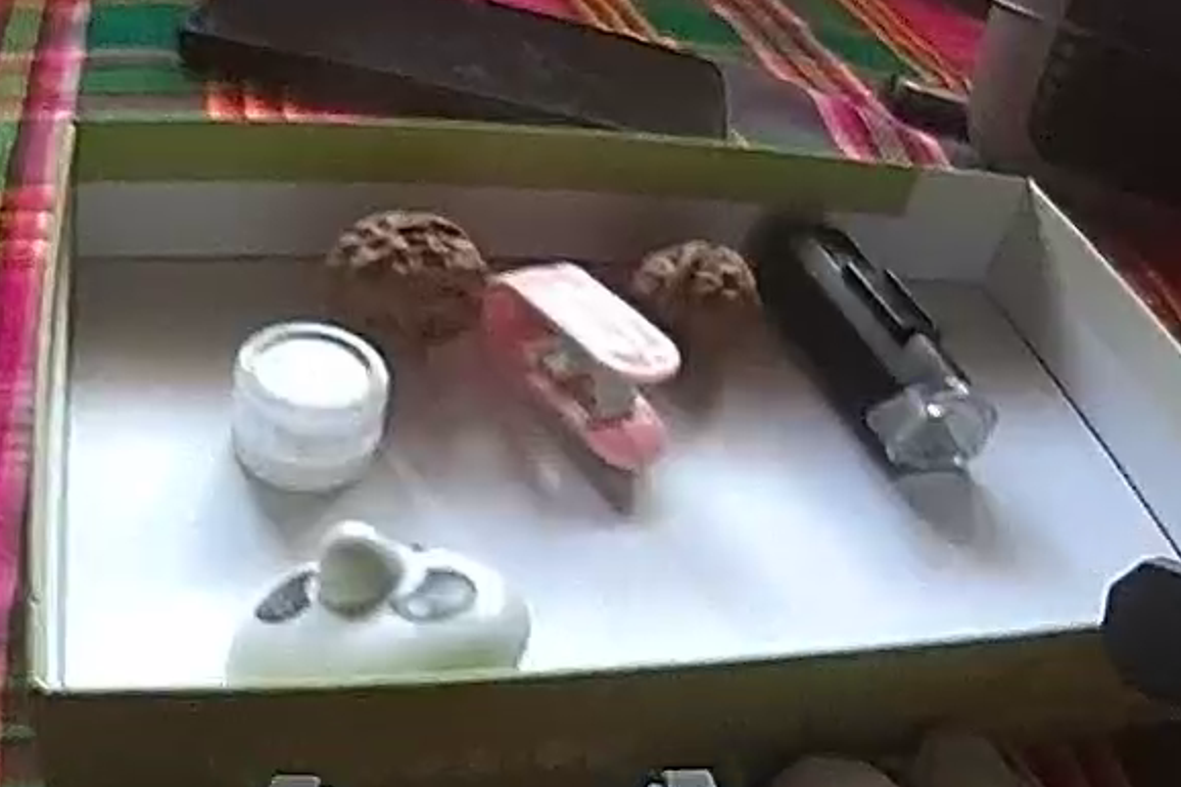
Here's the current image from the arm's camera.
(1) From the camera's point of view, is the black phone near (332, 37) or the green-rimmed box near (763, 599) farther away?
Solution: the black phone
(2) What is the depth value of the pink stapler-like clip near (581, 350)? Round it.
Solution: 9 inches
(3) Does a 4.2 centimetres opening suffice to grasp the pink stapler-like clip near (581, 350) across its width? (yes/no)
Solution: yes
